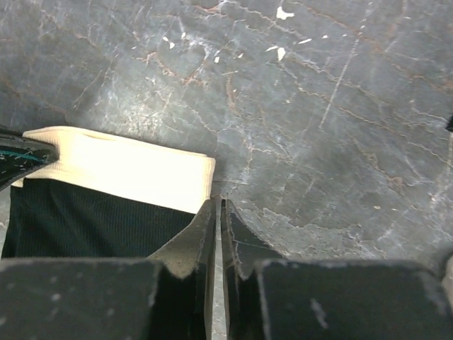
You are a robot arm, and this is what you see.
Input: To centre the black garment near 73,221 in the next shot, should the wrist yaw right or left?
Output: Left.
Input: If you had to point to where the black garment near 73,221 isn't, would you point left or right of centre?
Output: Right.
